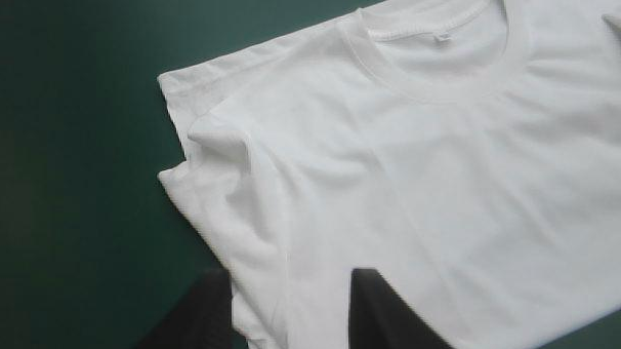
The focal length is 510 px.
**Question:** Which way should I jog the tool to line it up with the white T-shirt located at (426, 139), left or right?
**Answer:** right

**Question:** Teleop check — nudging the hand 21 centimetres forward, would it still be short of the white T-shirt? Answer yes or no.
**Answer:** Yes.

